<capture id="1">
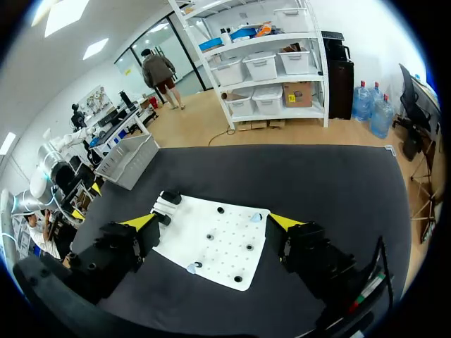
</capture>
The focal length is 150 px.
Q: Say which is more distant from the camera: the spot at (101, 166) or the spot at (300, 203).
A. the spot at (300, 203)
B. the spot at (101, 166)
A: B
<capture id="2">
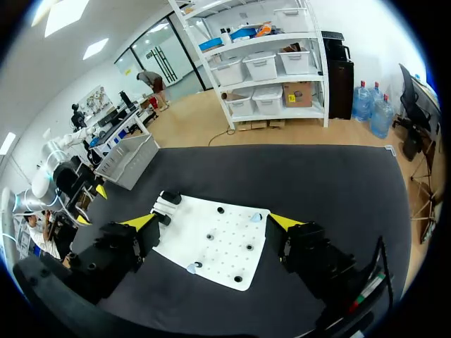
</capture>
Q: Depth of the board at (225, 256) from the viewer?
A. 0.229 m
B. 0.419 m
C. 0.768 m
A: A
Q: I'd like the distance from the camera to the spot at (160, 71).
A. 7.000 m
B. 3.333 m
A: B
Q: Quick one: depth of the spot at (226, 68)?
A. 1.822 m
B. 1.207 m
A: B
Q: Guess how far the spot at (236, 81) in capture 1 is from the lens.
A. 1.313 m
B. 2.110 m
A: A
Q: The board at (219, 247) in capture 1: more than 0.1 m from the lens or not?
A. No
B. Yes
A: B
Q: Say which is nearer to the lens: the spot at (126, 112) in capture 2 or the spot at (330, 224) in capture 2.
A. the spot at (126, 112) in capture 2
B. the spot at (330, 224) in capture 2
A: B
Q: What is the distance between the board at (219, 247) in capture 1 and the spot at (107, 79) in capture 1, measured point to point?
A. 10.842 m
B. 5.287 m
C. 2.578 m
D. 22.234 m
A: B
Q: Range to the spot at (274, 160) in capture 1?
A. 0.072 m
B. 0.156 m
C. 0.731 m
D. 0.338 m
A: D
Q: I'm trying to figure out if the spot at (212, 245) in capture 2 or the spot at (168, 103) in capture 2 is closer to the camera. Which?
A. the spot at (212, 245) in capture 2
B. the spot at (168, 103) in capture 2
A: A
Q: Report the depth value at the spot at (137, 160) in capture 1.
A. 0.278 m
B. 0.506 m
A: B
